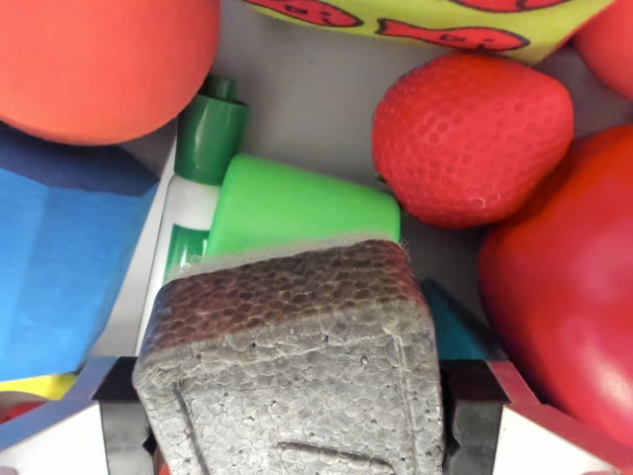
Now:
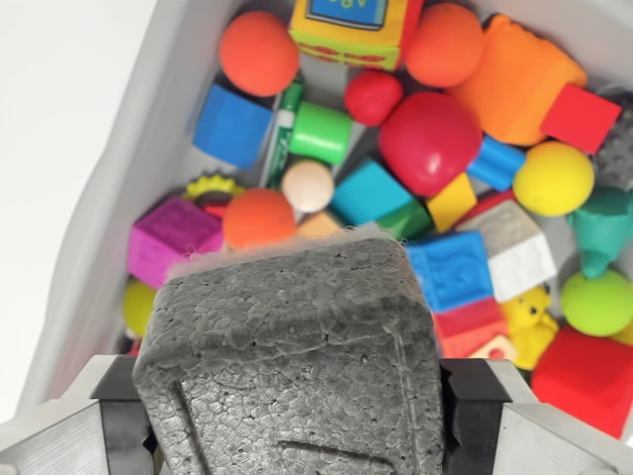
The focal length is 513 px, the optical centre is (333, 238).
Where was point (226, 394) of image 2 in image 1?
moved
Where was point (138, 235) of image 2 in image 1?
out of view
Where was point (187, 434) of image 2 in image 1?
moved
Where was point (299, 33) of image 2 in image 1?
out of view
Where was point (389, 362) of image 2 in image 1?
moved
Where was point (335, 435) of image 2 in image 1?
moved
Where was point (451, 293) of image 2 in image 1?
out of view
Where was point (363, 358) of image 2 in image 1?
moved
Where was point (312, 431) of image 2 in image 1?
moved
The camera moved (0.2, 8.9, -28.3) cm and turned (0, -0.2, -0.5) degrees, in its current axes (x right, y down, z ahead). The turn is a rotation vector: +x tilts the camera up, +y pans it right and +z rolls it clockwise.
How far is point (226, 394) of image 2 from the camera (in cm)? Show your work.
Same point in image 1: it moved, so can't triangulate
Estimated depth: about 8.9 cm
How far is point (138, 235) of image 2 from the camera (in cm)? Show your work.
Same point in image 1: out of view, so can't triangulate
Estimated depth: about 39.2 cm
